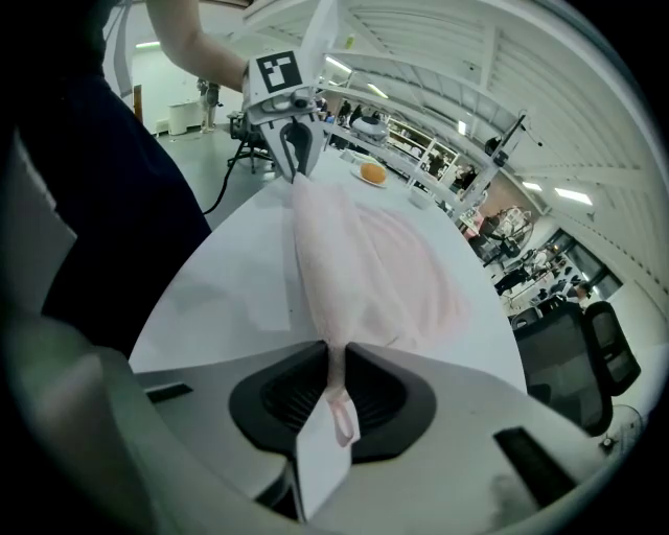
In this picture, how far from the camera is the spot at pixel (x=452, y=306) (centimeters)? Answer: The depth is 23.5 cm.
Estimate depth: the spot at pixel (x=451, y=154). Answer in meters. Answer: About 4.046 m.
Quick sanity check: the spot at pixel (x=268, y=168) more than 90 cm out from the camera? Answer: yes
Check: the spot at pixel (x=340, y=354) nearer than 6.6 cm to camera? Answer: no
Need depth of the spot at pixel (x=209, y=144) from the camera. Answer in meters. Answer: About 2.062 m from the camera.
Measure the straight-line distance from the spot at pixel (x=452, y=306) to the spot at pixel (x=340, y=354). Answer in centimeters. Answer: 24.5 cm or so.
